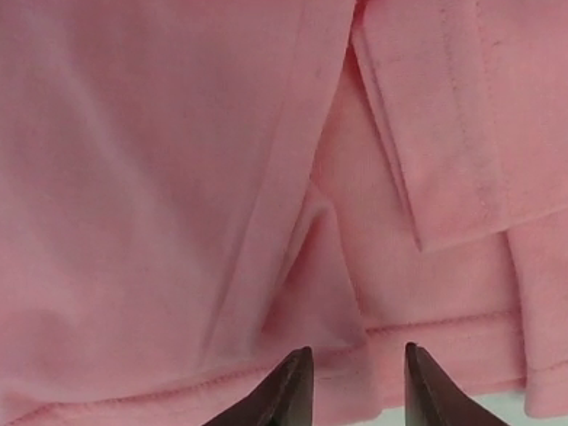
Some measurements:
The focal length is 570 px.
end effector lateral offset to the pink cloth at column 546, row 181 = 2 inches right
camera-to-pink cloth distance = 6 inches
